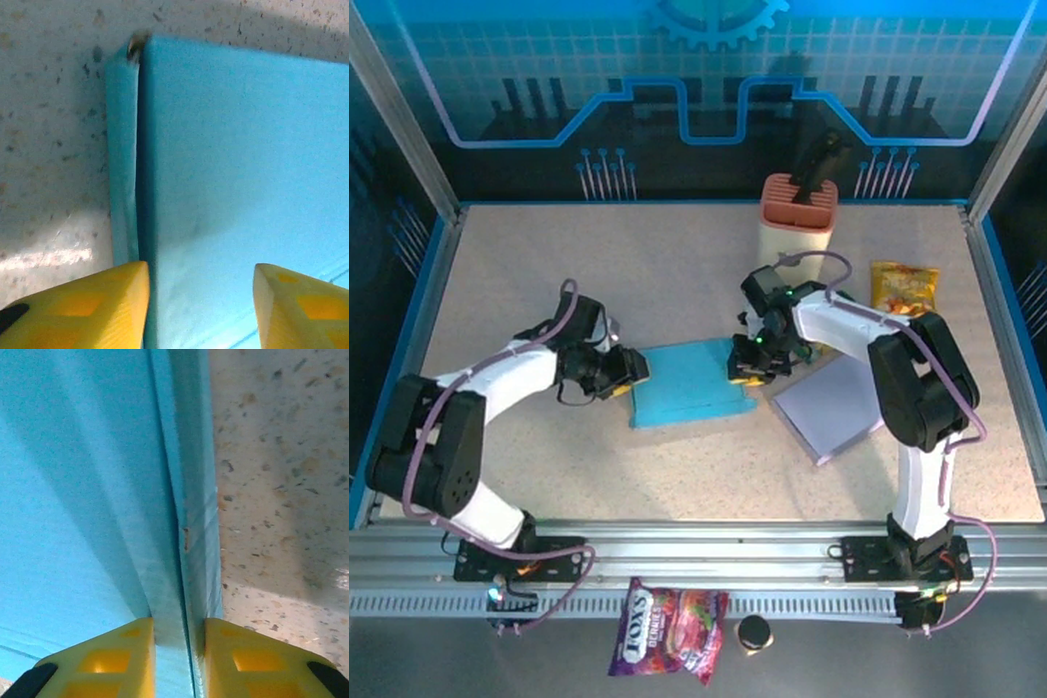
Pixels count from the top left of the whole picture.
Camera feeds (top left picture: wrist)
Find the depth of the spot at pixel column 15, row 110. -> 3.6 inches
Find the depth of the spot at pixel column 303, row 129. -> 4.3 inches
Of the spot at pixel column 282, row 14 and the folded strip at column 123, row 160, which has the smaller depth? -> the folded strip at column 123, row 160
